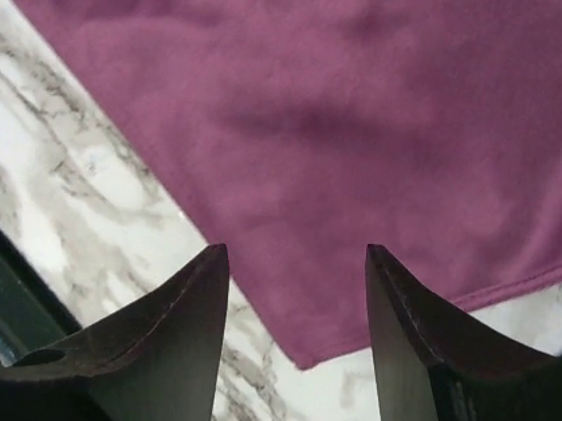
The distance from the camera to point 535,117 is 15.4 centimetres.
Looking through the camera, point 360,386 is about 24.2 centimetres away.
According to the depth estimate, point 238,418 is 29.1 centimetres from the camera.
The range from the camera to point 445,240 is 18.7 centimetres.
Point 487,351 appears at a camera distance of 7.4 centimetres.
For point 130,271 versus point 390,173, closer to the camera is point 390,173.
